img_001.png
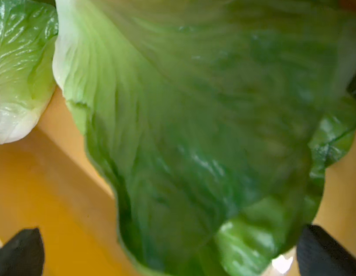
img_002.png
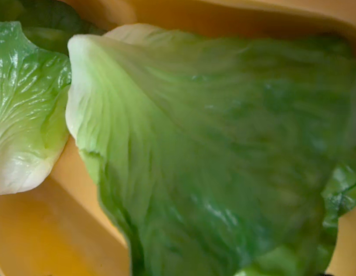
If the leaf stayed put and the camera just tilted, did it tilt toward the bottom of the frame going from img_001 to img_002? No
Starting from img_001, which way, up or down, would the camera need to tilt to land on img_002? Up
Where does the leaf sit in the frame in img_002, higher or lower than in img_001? Lower
